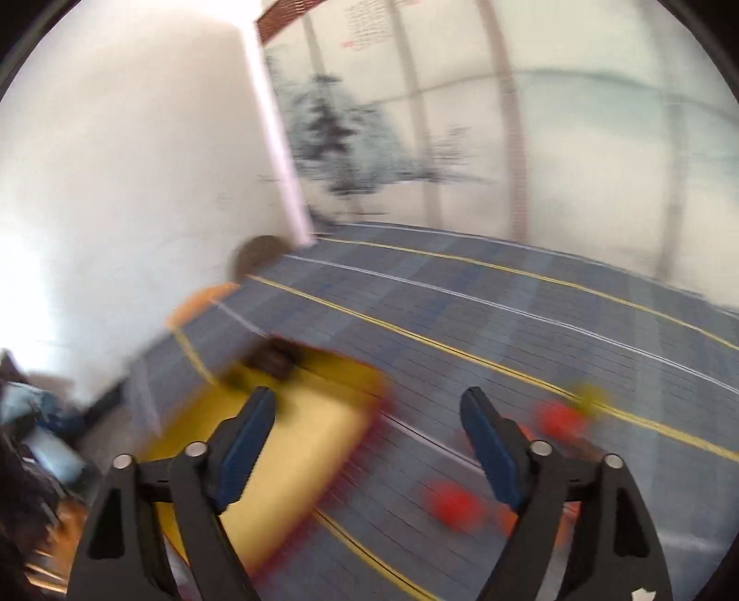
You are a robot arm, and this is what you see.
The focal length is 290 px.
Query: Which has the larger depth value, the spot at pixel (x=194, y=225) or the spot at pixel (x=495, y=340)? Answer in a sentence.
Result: Between the spot at pixel (x=194, y=225) and the spot at pixel (x=495, y=340), the object deeper in the scene is the spot at pixel (x=194, y=225).
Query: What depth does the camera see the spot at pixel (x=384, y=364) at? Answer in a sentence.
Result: The photo places the spot at pixel (x=384, y=364) at a depth of 317 millimetres.
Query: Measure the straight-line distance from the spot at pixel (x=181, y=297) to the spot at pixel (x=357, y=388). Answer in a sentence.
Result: The 3D distance between the spot at pixel (x=181, y=297) and the spot at pixel (x=357, y=388) comes to 1631 millimetres.
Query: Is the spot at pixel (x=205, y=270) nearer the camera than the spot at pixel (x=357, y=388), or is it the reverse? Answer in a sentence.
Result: Of the spot at pixel (x=357, y=388) and the spot at pixel (x=205, y=270), the one nearer the lens is the spot at pixel (x=357, y=388).
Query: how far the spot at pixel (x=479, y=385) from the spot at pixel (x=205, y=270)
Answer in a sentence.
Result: Measured point to point, the spot at pixel (x=479, y=385) and the spot at pixel (x=205, y=270) are 1721 millimetres apart.
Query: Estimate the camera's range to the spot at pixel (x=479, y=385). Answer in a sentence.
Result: From the lens, the spot at pixel (x=479, y=385) is about 265 millimetres away.
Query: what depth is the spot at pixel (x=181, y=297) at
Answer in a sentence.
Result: The spot at pixel (x=181, y=297) appears at a camera distance of 1458 millimetres.
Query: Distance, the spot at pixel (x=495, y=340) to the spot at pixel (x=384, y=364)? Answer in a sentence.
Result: The distance separating the spot at pixel (x=495, y=340) and the spot at pixel (x=384, y=364) is roughly 134 millimetres.
